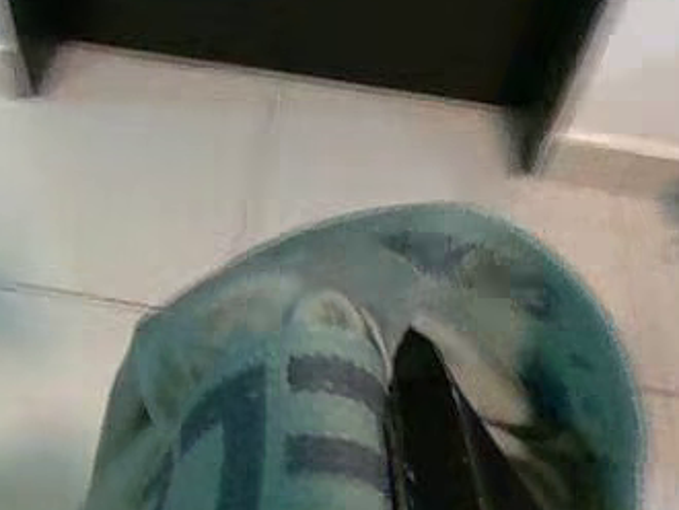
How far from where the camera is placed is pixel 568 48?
1051 millimetres

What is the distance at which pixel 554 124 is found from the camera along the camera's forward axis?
3.738 ft

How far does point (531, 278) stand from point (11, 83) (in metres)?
1.177

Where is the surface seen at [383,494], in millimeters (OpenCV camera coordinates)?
(4, 21, 74)

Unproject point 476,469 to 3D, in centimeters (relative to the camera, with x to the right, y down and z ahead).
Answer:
(1.3, 2.0, 7.9)

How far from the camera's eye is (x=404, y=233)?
12.4 centimetres

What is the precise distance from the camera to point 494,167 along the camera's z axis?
1217mm

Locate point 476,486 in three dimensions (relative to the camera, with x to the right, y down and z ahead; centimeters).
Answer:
(1.2, 2.1, 7.7)

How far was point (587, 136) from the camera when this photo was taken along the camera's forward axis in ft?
3.780

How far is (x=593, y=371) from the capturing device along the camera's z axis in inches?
5.00

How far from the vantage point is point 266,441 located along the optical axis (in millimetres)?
73

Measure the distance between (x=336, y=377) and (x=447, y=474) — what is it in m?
0.013

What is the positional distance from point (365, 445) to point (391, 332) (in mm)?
35

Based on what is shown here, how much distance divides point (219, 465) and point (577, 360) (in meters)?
0.071

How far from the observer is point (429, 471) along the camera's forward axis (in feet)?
0.257

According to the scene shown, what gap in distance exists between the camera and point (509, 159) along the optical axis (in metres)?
1.232

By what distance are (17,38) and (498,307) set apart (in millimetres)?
1126

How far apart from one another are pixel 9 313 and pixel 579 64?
2.488ft
